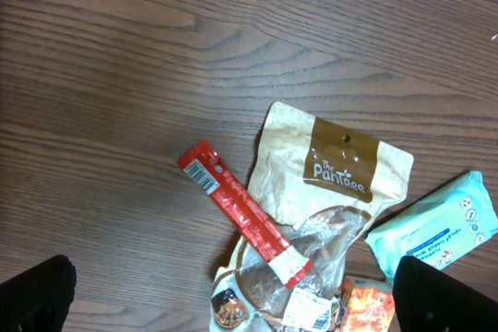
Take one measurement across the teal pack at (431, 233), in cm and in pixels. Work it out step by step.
Physical span ≈ 12.8 cm
Opposite edges: (379, 265), (490, 199)
Span in pixels = √((490 − 379)² + (265 − 199)²) = 129 px
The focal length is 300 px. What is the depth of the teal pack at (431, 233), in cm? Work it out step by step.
Distance = focal length × physical span / span in pixels = 300 × 12.8 / 129 = 29.8 cm
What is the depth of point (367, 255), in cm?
31.7
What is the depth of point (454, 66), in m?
0.280
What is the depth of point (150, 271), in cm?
29.4
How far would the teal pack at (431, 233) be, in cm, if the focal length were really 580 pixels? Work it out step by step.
Distance = focal length × physical span / span in pixels = 580 × 12.8 / 129 = 57.6 cm
